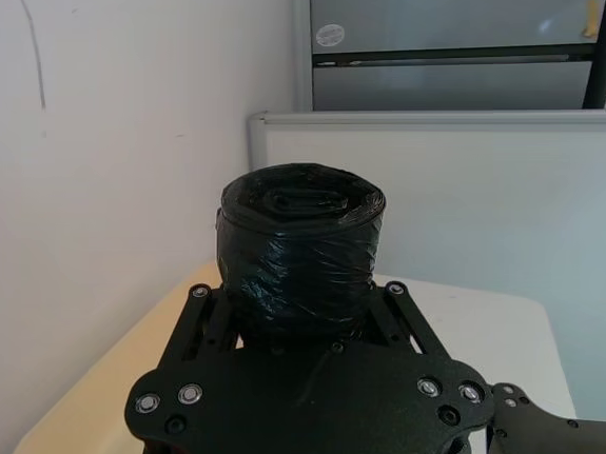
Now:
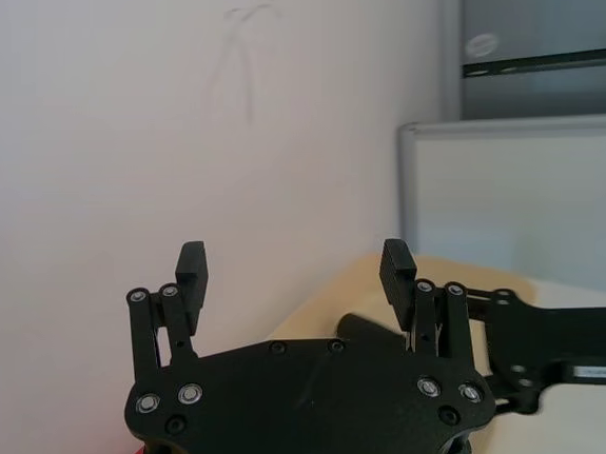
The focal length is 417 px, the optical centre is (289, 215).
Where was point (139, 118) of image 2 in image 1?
out of view
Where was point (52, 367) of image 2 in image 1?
out of view
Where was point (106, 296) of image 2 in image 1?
out of view
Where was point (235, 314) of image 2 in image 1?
[92, 314]
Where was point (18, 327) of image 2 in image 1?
out of view
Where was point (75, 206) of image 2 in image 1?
out of view
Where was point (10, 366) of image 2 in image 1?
out of view
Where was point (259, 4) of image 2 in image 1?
out of view
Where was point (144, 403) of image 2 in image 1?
on the gripper
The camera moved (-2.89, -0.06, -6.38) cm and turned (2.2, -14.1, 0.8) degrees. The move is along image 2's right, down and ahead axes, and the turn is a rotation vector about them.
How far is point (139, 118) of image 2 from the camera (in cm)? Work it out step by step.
Match in image 1: out of view, so can't triangulate
Estimated depth ≈ 39.8 cm
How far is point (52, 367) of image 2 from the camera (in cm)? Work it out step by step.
Match in image 1: out of view, so can't triangulate
Estimated depth ≈ 36.6 cm
